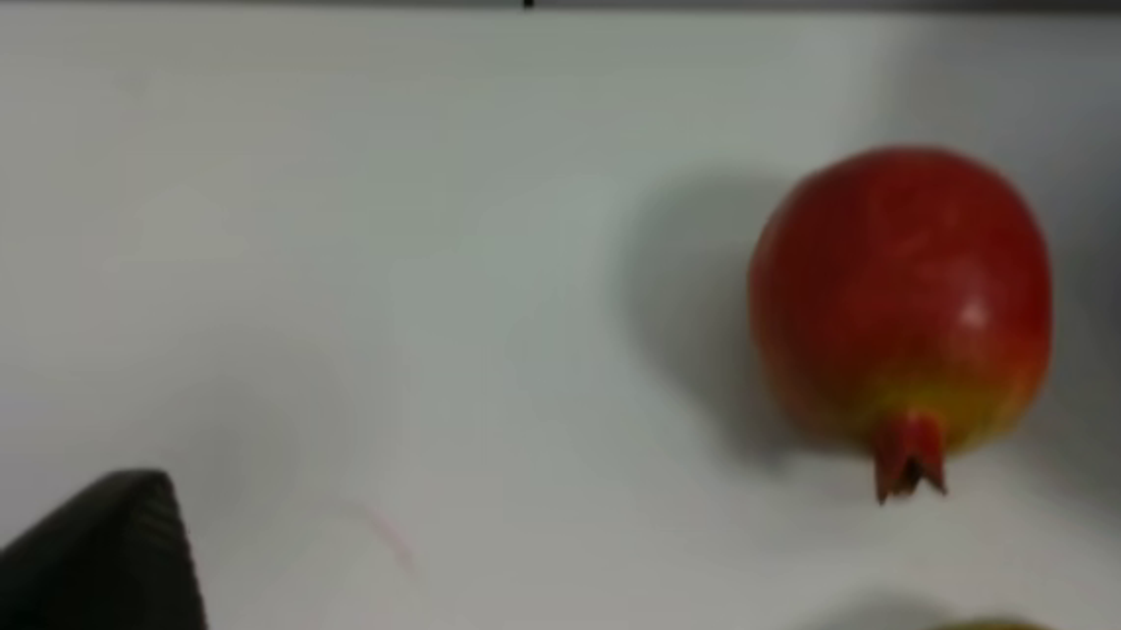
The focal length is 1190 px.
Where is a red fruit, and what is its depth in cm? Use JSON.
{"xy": [900, 271], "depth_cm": 23.4}
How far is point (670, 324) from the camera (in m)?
0.290
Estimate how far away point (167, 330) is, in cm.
27.2
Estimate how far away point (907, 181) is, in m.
0.247
